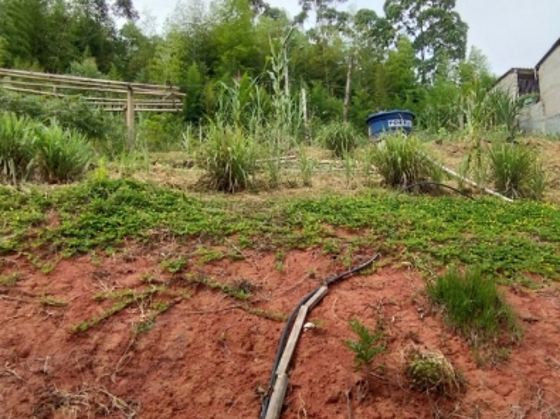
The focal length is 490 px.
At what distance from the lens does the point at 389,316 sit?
5.61 feet

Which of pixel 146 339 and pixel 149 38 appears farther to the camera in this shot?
pixel 149 38

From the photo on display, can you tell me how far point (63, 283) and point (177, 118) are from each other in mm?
8373

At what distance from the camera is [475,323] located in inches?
63.4

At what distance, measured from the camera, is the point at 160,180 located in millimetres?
3547

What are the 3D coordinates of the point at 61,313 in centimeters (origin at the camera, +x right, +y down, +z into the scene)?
(-72, 34, 162)

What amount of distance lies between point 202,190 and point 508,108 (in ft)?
15.5

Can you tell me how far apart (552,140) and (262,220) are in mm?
6820

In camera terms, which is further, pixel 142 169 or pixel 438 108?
pixel 438 108

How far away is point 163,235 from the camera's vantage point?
2168mm

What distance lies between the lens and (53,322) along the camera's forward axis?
1.58m

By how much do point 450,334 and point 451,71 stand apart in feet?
58.6

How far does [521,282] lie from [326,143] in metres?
4.52

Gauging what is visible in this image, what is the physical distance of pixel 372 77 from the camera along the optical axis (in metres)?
14.8

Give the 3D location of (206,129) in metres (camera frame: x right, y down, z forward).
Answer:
(-0.57, -0.62, 3.79)

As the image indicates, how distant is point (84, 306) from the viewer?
1663 mm

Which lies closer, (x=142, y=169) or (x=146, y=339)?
(x=146, y=339)

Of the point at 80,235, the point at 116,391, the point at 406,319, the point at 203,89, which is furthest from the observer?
the point at 203,89

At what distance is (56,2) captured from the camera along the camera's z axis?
1370 cm

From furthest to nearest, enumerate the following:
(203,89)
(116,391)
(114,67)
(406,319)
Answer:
(114,67) → (203,89) → (406,319) → (116,391)

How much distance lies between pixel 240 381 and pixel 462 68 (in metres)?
15.7

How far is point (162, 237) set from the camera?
216 cm

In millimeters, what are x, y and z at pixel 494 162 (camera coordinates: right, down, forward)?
(1550, -345, 3543)
